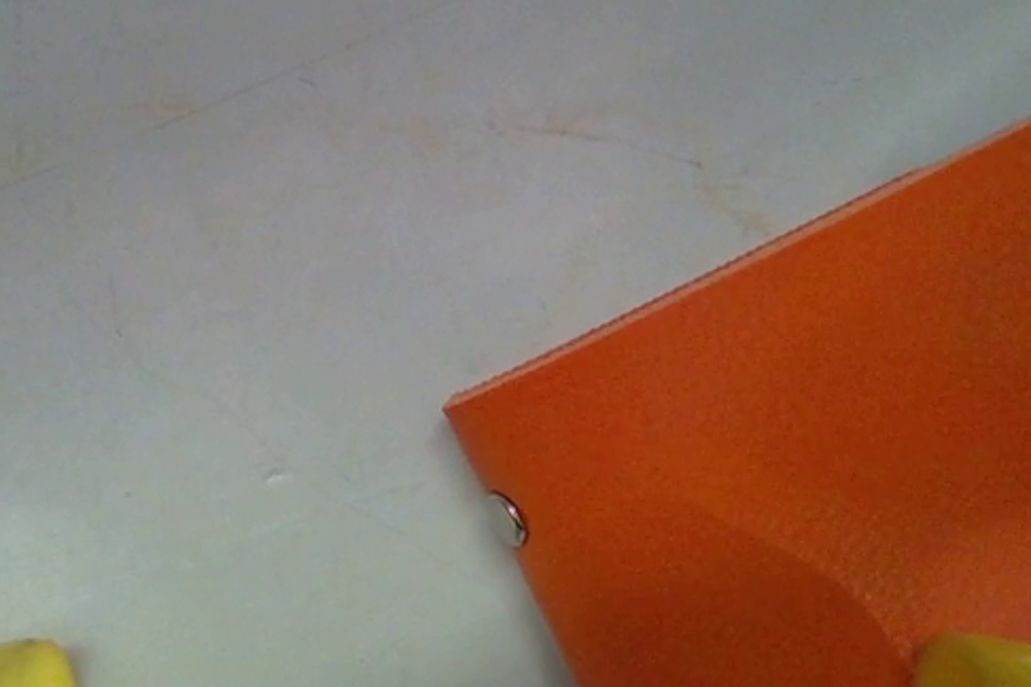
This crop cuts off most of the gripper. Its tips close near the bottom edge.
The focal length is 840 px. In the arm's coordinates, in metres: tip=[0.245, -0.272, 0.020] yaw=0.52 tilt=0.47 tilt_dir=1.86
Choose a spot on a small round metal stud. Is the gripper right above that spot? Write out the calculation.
Small round metal stud: pixel (505, 518)
Going straight down, the gripper lands at: (484, 663)
Gap right in the image ≈ 0.002 m
Gap up in the image ≈ 0.019 m
Image right, in the arm's axes = (cos(yaw), sin(yaw)) = (cos(0.52), sin(0.52)) = (0.868, 0.497)
Image up, in the arm's axes = (-sin(yaw), cos(yaw)) = (-0.497, 0.868)
Move = gap right · image right + gap up · image up = 0.002 · (0.868, 0.497) + 0.019 · (-0.497, 0.868) = (-0.008, 0.017) m
New position = tip + move = (0.245, -0.272) + (-0.008, 0.017) = (0.237, -0.255) m
Distance to move = √((-0.008)² + 0.017²) = 0.019 m
Lined up (within 0.02 m)? 0.019 < 0.02, so yes
